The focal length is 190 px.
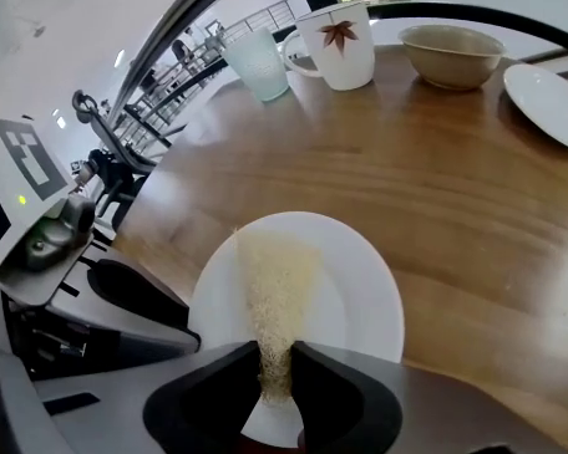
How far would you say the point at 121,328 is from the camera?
0.074 metres

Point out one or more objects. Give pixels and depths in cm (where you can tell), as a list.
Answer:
- pale yellow mesh sponge (275,279)
- plate (355,291): 9.6 cm

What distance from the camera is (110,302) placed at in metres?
0.083

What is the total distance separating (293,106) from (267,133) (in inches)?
2.23

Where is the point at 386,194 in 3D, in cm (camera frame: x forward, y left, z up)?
(12.4, -7.2, 2.4)

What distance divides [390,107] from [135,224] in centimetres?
43.8

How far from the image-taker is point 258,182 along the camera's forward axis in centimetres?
19.0

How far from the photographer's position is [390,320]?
8.0 cm

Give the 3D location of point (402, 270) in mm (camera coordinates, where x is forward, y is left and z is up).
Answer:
(98, -70, -24)

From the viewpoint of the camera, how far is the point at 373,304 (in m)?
0.089

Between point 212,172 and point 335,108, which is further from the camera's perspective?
point 212,172

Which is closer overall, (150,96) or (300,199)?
(300,199)

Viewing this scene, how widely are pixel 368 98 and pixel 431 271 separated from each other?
190 millimetres

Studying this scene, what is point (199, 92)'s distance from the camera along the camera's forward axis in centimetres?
329.0

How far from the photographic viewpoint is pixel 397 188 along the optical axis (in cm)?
12.2

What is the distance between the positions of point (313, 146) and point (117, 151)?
124.3 centimetres

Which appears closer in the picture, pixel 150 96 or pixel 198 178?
pixel 198 178

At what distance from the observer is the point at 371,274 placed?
0.310 feet
